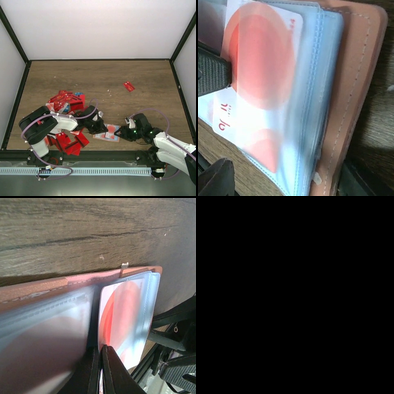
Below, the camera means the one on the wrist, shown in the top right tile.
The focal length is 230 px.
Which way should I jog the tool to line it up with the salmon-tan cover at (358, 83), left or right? Right, that's it.
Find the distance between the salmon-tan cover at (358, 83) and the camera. The salmon-tan cover at (358, 83) sits about 3.0 inches away.
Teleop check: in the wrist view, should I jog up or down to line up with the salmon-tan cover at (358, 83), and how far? Shift 1.6 inches up to line up.
